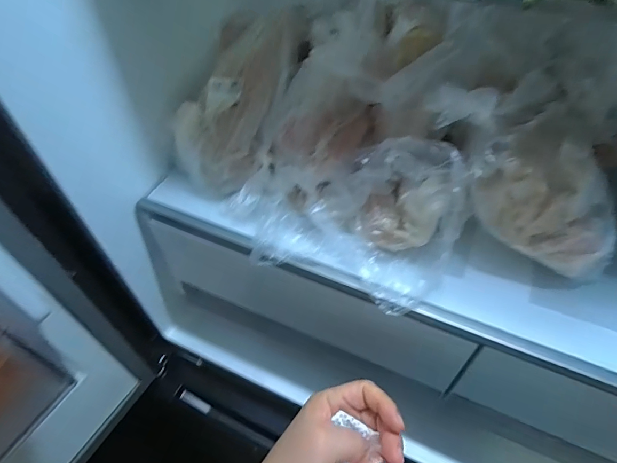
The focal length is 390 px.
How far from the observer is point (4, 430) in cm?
22.9

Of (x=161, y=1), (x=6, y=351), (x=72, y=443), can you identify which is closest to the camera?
(x=6, y=351)

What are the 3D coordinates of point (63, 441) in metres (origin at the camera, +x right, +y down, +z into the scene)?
(-0.283, 0.243, 0.448)

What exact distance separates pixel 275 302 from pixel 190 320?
0.13m

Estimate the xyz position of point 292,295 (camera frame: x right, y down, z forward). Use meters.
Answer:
(-0.025, 0.096, 0.583)

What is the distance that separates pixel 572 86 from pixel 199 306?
510 mm

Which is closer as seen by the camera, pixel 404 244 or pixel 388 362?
pixel 404 244

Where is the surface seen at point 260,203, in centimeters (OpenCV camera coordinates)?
(-4.8, -2.8, 38.5)

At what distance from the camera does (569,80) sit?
0.34 m

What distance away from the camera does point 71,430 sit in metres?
0.45

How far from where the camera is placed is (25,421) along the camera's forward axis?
0.24 meters

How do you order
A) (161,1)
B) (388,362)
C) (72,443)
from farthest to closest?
1. (388,362)
2. (72,443)
3. (161,1)

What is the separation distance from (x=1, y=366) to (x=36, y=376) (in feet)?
0.10

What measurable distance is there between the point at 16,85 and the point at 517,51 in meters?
0.43

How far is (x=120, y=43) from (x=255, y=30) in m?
0.14

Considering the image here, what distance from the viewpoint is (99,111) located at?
0.39m

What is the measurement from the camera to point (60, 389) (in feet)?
0.83

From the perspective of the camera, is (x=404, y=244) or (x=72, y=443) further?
(x=72, y=443)

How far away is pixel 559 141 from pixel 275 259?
263 millimetres

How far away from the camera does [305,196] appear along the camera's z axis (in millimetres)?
385

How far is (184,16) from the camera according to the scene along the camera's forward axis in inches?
15.79

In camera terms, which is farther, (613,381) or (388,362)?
(388,362)

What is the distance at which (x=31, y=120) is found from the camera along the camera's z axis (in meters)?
0.32
